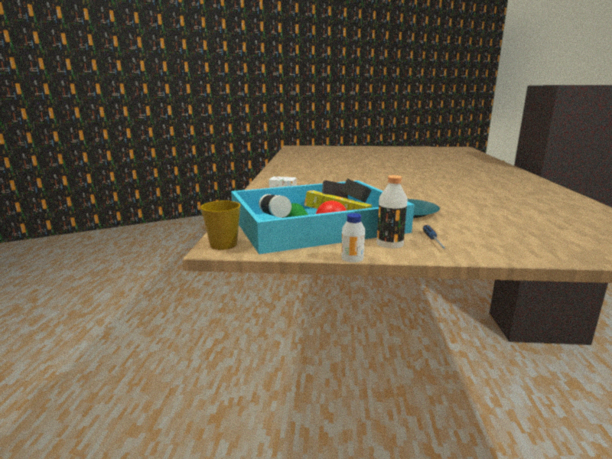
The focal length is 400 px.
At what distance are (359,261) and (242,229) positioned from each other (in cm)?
33.9

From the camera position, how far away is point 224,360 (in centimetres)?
189.4

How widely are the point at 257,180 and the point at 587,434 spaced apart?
155.9 cm

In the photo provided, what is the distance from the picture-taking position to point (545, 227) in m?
1.069

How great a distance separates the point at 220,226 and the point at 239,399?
1.041 meters

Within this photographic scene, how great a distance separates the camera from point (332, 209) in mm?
973

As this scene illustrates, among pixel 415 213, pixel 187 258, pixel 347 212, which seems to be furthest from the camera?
pixel 415 213

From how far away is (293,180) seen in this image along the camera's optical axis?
1295 millimetres

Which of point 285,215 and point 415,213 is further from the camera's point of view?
point 415,213

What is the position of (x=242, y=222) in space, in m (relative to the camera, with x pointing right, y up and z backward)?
(-0.161, 0.017, -1.032)

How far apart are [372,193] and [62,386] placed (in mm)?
1564

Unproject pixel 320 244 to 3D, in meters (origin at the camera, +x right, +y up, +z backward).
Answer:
(0.033, -0.035, -0.946)

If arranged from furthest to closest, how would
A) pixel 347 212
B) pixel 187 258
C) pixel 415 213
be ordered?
pixel 415 213
pixel 347 212
pixel 187 258

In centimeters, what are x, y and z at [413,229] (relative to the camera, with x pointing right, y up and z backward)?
(28.1, 0.1, -105.9)

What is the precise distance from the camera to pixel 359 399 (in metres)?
1.656

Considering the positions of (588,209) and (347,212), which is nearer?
(347,212)

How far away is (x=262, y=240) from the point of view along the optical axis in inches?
35.09

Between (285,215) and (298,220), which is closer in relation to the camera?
(298,220)

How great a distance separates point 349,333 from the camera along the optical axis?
2.100m

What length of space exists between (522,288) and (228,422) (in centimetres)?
145.7

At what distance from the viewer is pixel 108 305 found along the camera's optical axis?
2.378m

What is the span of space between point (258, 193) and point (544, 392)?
1.481m

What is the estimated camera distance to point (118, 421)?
1.551 m
